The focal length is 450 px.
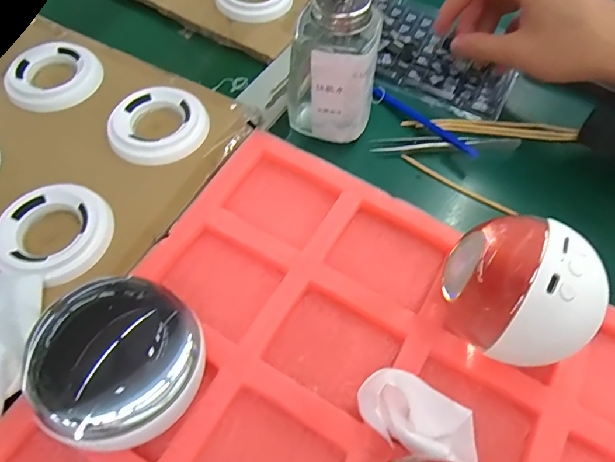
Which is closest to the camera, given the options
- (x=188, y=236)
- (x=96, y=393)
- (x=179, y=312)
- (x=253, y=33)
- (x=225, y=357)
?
(x=96, y=393)

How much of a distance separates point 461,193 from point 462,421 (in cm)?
16.6

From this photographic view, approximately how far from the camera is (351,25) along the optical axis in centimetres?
28.4

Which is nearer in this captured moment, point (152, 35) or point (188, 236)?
point (188, 236)

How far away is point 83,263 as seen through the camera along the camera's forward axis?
10.70 inches

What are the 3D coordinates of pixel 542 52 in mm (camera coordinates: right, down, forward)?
(167, -127, 319)

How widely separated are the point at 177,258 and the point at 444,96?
0.835 ft

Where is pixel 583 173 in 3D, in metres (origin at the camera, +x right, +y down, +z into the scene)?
(0.227, -0.047, 0.367)

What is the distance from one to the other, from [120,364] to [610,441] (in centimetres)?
24.6

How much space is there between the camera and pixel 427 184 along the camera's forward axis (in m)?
0.34

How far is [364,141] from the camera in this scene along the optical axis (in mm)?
351

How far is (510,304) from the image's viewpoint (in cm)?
22.3

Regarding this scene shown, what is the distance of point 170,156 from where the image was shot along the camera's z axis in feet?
1.04

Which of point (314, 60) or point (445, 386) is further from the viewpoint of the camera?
point (314, 60)

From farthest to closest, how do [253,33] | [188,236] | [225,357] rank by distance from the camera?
1. [253,33]
2. [188,236]
3. [225,357]

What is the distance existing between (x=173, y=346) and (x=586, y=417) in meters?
0.22

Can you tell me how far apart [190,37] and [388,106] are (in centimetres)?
20.1

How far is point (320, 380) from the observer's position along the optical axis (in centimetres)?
24.5

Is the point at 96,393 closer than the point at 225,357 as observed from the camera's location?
Yes

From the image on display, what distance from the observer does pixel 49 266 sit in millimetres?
262

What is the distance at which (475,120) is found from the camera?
0.37 m

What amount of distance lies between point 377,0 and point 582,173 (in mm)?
248

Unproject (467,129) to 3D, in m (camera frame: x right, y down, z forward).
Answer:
(0.131, -0.083, 0.367)
